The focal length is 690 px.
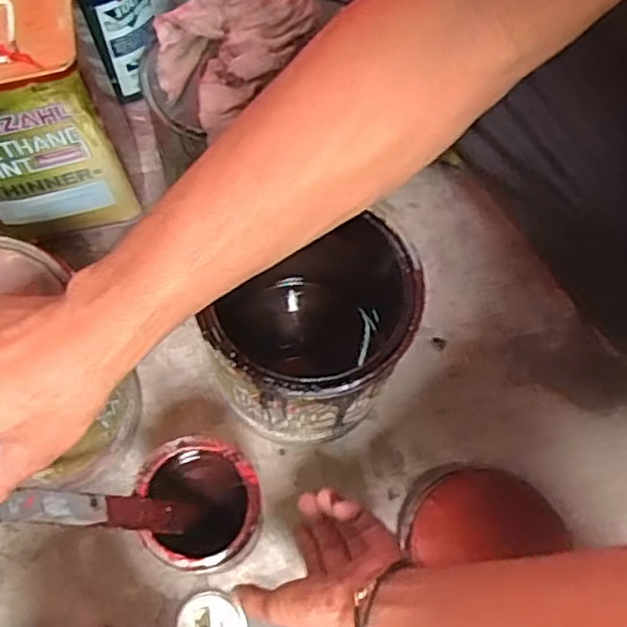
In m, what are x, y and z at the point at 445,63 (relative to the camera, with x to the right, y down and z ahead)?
(0.054, -0.104, 0.293)

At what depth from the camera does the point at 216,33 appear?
0.560 metres

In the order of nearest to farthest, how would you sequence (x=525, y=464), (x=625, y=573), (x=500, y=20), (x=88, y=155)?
1. (x=500, y=20)
2. (x=625, y=573)
3. (x=88, y=155)
4. (x=525, y=464)

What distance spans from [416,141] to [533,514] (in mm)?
431

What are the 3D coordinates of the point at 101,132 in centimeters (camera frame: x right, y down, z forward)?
(-18.1, -15.4, 56.8)

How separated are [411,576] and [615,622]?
0.482 feet

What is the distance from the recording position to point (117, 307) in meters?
0.334

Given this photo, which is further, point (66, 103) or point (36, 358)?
point (66, 103)

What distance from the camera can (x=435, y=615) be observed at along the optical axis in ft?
1.285

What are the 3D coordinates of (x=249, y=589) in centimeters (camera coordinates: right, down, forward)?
(-4.9, 20.4, 51.8)

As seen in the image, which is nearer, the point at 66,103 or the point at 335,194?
the point at 335,194

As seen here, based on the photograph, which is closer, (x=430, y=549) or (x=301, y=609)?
(x=301, y=609)

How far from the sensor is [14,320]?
1.160ft

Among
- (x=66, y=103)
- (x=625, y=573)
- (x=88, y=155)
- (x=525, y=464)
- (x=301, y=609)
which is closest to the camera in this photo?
(x=625, y=573)

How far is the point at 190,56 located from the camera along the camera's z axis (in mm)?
558

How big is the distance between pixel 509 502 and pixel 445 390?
0.367 feet

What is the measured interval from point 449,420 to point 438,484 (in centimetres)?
6.8

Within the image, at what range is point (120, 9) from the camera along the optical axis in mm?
648

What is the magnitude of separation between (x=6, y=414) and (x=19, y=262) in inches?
6.73

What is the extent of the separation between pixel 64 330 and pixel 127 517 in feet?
0.700

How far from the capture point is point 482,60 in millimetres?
298

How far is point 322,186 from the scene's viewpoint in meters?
0.316

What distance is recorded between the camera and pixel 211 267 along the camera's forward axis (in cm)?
33.1
